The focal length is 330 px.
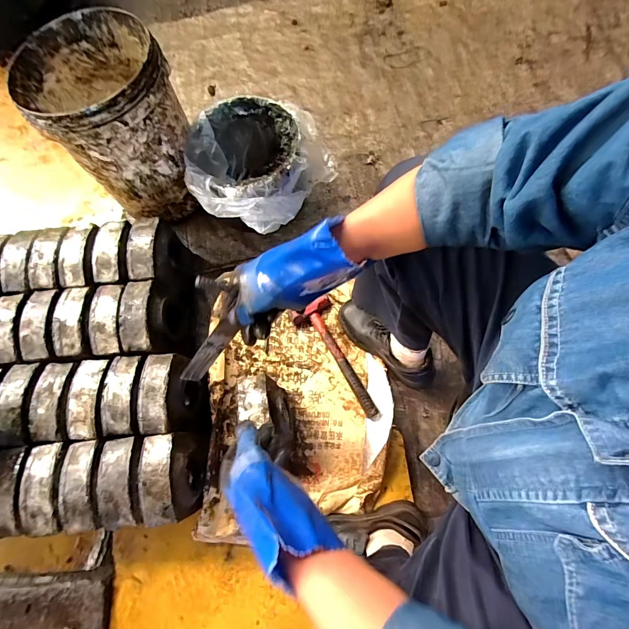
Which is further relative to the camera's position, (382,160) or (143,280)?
(382,160)

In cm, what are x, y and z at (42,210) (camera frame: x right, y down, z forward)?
(-87.0, -32.7, 106.9)

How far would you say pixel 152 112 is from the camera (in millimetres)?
688

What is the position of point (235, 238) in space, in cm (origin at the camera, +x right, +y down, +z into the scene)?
(-21.4, -20.1, 89.8)

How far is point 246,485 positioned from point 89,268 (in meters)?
0.642

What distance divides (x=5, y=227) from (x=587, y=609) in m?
1.539

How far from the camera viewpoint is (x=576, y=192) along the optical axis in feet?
0.797

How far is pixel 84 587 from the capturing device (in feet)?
2.087

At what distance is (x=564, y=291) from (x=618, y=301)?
0.120 feet

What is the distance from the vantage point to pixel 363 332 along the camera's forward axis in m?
0.755

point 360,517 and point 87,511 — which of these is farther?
point 360,517

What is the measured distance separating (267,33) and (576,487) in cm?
136.2

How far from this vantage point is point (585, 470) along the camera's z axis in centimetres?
19.3

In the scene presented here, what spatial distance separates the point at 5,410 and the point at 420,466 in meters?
0.838

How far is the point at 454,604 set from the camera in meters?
0.297

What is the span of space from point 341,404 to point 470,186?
54.9 cm

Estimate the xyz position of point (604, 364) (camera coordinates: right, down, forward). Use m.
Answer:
(0.166, 0.029, 0.185)

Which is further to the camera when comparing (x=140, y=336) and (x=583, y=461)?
(x=140, y=336)

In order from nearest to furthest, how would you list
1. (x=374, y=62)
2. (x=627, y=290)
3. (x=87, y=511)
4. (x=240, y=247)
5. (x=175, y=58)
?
(x=627, y=290), (x=87, y=511), (x=240, y=247), (x=374, y=62), (x=175, y=58)

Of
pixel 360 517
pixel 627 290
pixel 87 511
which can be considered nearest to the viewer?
pixel 627 290

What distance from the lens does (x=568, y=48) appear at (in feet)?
3.076

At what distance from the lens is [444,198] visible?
328 mm

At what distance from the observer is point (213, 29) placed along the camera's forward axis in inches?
44.17
